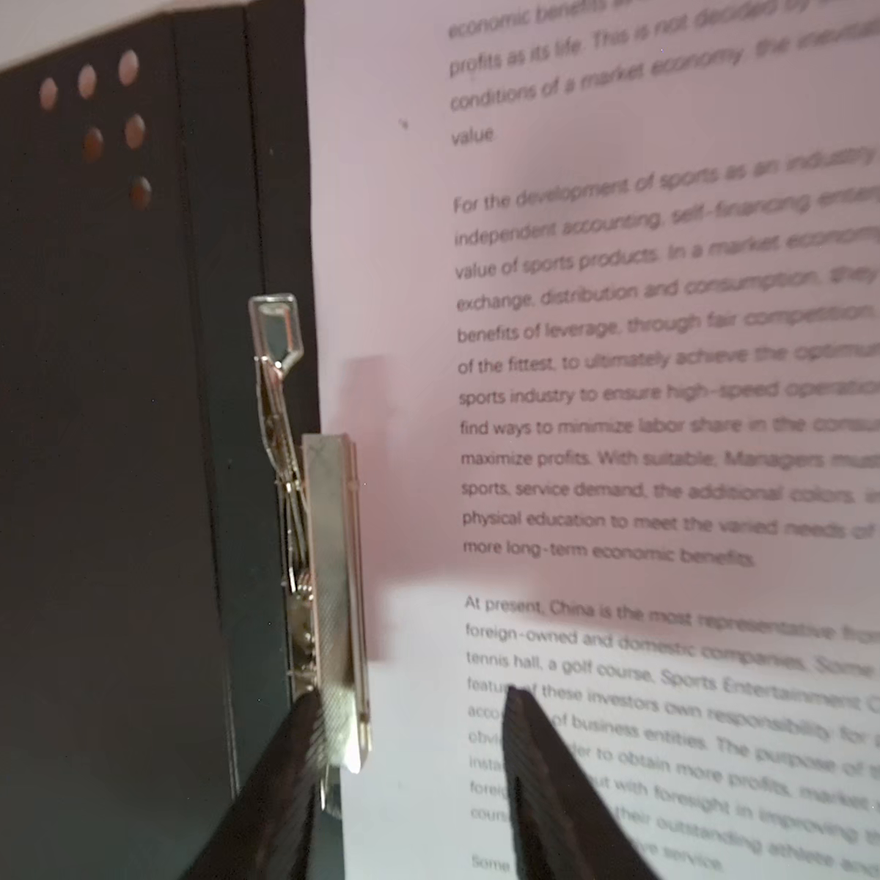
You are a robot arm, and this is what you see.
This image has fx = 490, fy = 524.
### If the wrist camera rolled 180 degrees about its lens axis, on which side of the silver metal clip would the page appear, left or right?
left

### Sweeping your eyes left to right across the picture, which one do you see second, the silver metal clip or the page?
the page

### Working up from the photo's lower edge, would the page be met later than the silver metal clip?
yes

